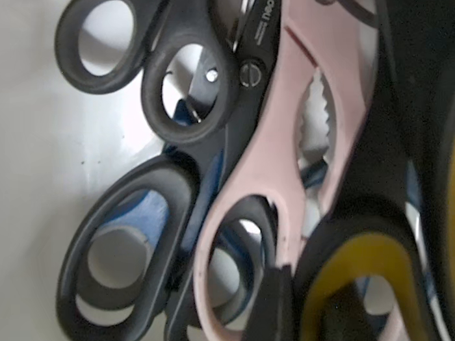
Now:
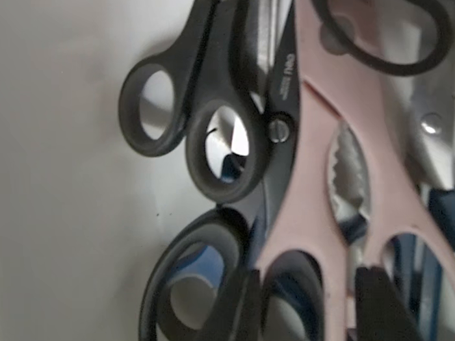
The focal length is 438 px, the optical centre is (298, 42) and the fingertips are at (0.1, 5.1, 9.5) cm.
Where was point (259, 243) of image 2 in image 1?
[210, 192]
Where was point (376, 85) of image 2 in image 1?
[356, 37]
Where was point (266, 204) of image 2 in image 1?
[223, 151]
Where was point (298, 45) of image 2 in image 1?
out of view
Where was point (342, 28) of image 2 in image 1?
out of view
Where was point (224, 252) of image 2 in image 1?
[171, 199]
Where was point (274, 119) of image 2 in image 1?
[247, 63]
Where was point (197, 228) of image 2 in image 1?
[146, 172]
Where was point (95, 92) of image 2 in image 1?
[29, 14]
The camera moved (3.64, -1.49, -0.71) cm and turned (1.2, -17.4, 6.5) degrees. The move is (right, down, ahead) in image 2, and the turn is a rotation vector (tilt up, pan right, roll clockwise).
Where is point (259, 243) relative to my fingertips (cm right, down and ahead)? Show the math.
In image 1: (210, 192)
Lens distortion: small
Corrected for the turn = (210, 192) rotated by (-1.2, 17.4, -6.5) degrees = (362, 202)
Shift in x = 362 - 259 = 103 px
Pixels from centre = 362 - 298 = 64 px
Depth = (focal length · move right - pixels from centre · move ahead) / shift = (438 · 3.64 - 64 · (-0.71)) / 103 = (1594.32 - (-45.44)) / 103 = 1639.76 / 103 = 15.9 cm
Right of the camera ≈ -1.4 cm
Down from the camera ≈ 6.8 cm
From the fingertips = (right, down, depth) - fingertips = (-1.4, 6.8, 15.9) - (0.1, 5.1, 9.5) = (-1.5, 1.7, 6.4) cm
Between the fingers? no
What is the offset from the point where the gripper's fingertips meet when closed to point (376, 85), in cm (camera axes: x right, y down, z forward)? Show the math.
In image 1: (356, 37)
Lens distortion: small
Corrected for the turn = (356, 37) rotated by (-1.2, 17.4, -6.5) degrees = (501, 31)
Shift in x = 501 - 376 = 125 px
Pixels from centre = 501 - 298 = 203 px
Depth = (focal length · move right - pixels from centre · move ahead) / shift = (438 · 3.64 - 203 · (-0.71)) / 125 = (1594.32 - (-144.13)) / 125 = 1738.45 / 125 = 13.9 cm
Right of the camera = (x - centre x) · depth / focal length = (376 - 298) · 13.9 / 438 = 2.5 cm
Down from the camera = (y - centre y) · depth / focal length = (85 - 42) · 13.9 / 438 = 1.4 cm
From the fingertips = (right, down, depth) - fingertips = (2.5, 1.4, 13.9) - (0.1, 5.1, 9.5) = (2.4, -3.7, 4.4) cm
Between the fingers? no
